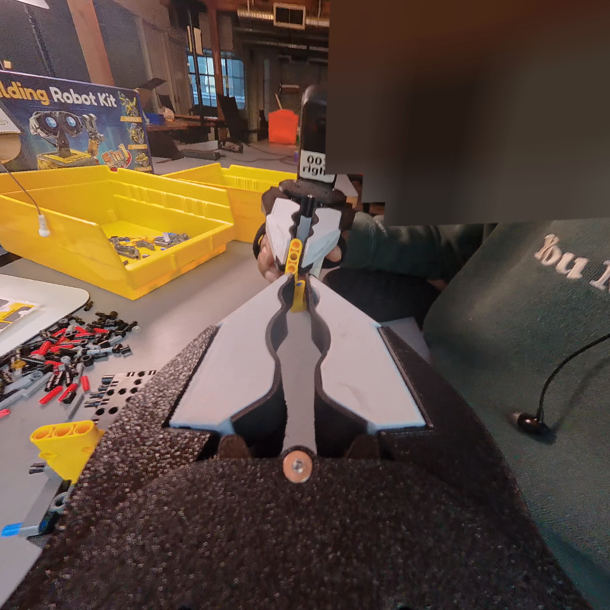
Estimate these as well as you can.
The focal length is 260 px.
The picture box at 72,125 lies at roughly 431 millimeters from the camera.
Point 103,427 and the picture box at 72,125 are 529 millimeters apart.
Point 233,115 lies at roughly 2799 millimeters from the camera.
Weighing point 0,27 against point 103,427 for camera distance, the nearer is point 103,427.
